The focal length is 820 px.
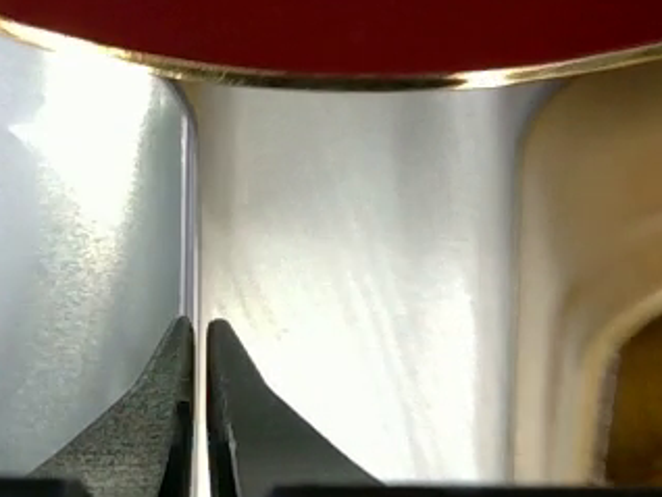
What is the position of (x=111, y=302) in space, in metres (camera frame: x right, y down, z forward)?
(-0.051, 0.013, 0.184)

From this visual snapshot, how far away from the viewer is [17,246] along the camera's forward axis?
17.5 cm

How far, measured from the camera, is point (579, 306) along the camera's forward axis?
106mm

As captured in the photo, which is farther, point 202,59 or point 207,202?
point 207,202

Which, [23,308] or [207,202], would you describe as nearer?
[207,202]

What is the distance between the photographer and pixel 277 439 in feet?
0.301

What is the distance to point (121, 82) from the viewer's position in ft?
0.485

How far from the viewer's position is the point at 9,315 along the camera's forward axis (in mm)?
188

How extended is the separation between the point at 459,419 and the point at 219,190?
0.269 ft

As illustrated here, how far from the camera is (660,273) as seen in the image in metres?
0.107

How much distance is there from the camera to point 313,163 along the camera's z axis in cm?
15.7

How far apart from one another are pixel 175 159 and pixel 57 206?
30mm

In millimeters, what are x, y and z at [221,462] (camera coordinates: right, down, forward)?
(-12, 22, 85)

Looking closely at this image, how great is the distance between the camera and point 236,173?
6.25 inches

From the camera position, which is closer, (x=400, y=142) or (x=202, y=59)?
(x=202, y=59)

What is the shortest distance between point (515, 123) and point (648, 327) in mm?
43

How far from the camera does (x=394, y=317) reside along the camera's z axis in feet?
0.590

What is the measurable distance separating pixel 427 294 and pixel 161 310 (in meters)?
0.061

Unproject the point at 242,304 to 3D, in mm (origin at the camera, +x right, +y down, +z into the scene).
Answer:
(-20, 12, 180)

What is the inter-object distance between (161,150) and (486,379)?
0.292 feet

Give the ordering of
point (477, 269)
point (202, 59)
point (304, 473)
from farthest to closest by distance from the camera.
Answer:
point (477, 269)
point (202, 59)
point (304, 473)

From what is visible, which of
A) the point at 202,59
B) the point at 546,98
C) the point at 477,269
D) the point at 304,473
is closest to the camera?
the point at 304,473

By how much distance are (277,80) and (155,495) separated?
0.213ft
